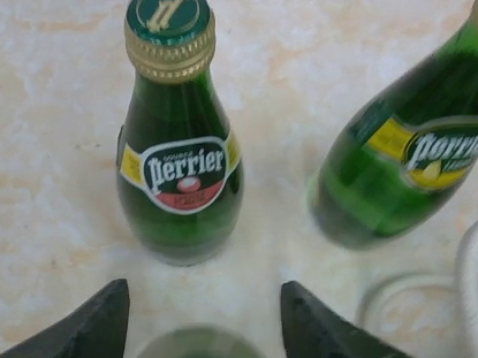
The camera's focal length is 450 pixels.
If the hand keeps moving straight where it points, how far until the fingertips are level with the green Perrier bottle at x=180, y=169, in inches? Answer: 2.2
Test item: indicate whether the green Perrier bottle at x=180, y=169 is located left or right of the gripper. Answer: left
